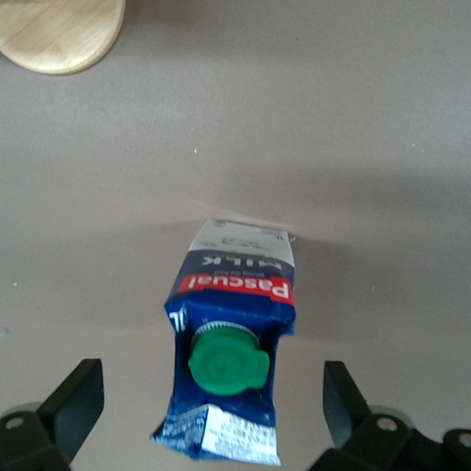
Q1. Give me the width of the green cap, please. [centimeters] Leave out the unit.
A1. 3.6

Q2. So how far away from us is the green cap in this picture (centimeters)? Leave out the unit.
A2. 16.7

